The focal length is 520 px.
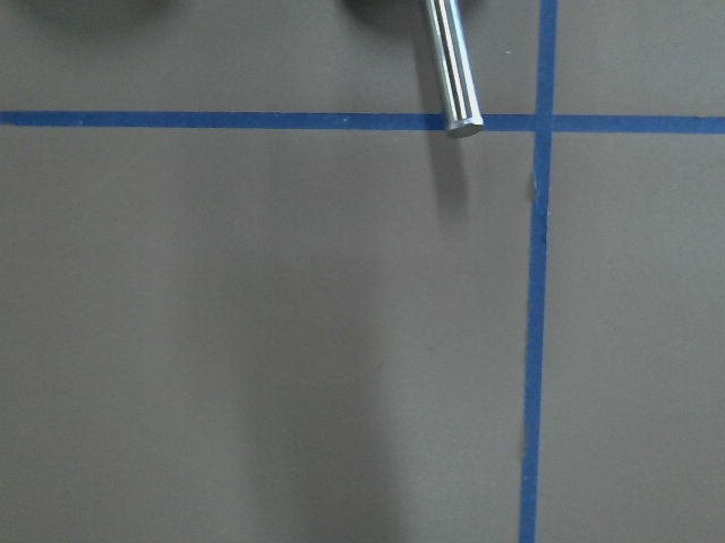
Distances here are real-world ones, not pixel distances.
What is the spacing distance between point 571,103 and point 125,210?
283mm

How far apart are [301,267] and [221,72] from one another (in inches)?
5.16

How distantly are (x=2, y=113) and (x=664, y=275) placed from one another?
0.426 m

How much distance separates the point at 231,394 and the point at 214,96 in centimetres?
18.8

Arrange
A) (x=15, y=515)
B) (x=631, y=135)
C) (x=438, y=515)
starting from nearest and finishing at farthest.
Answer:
1. (x=631, y=135)
2. (x=438, y=515)
3. (x=15, y=515)

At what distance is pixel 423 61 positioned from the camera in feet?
1.034

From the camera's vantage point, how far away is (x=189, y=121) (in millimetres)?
329

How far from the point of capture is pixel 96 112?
33.4 centimetres

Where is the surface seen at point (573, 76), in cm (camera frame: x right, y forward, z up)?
(12.4, 30.8, 11.4)

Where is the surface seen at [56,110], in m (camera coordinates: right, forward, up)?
(-0.198, 0.336, 0.103)

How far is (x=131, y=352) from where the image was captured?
34.0 centimetres

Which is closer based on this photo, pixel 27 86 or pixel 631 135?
pixel 631 135

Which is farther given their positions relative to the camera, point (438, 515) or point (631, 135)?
point (438, 515)

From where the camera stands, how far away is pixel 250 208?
12.93 inches

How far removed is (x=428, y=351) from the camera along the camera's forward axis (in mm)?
323

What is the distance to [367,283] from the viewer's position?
12.77 inches

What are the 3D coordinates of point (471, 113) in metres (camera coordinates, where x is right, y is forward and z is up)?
(0.053, 0.258, 0.077)

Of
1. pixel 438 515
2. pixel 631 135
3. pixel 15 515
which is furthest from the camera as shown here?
pixel 15 515

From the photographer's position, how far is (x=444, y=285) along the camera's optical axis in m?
0.320

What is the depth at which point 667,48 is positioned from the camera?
0.303 m

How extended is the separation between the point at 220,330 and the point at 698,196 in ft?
0.984

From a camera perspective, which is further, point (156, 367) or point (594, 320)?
point (156, 367)

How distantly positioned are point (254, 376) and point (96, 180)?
0.529ft
